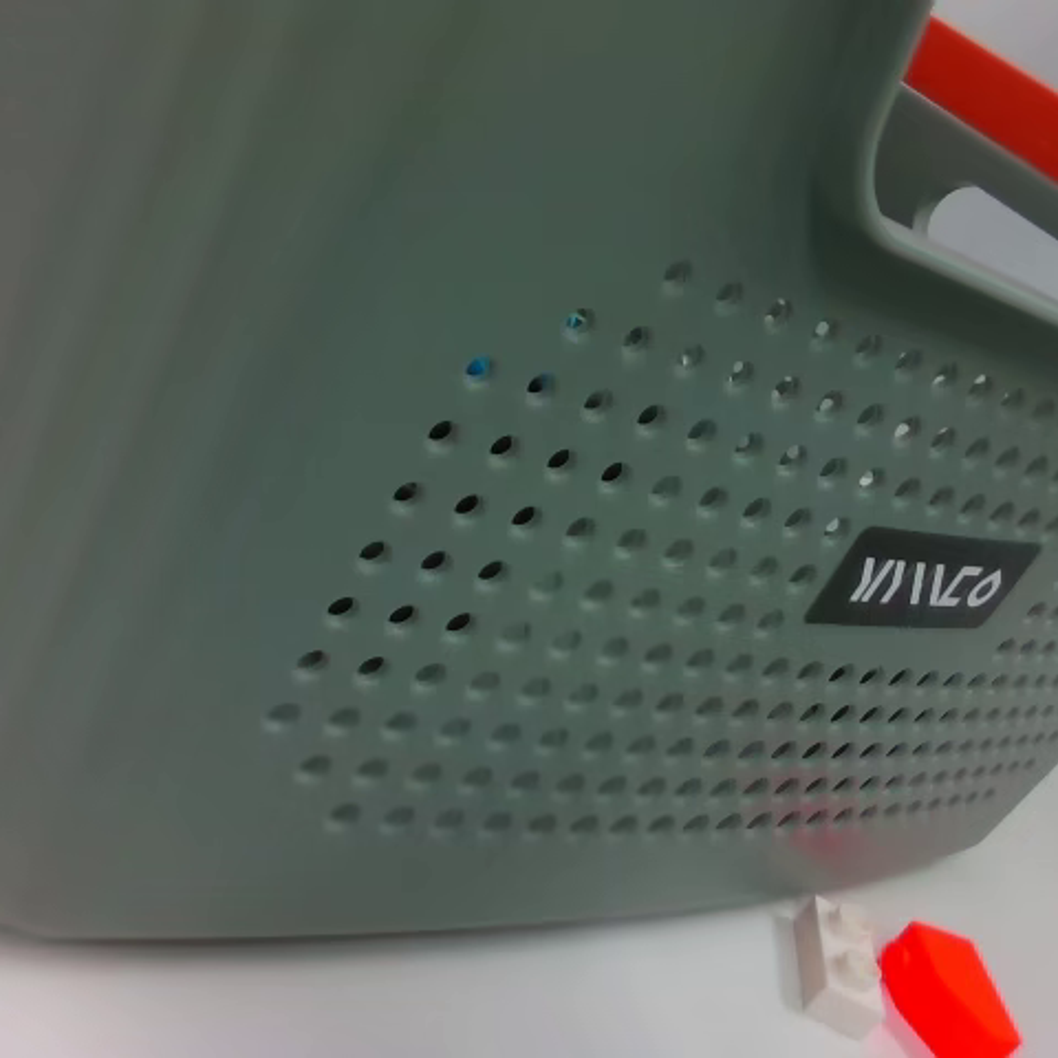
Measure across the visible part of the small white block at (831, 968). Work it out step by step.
Actual size ~ 1.8 cm
Opposite edges: (799, 971), (876, 965)
Size in the image = sqrt((876 - 799)**2 + (971 - 965)**2) = 77 px
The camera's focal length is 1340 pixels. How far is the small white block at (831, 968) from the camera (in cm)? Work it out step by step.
Distance from the camera = focal length * actual size / size in the image = 1340 * 1.8 / 77 = 31.3 cm
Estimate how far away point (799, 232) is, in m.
0.18
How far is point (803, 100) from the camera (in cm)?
16.2
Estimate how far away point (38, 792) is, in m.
0.19
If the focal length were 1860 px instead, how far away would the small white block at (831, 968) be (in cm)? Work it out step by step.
Distance from the camera = focal length * actual size / size in the image = 1860 * 1.8 / 77 = 43.5 cm
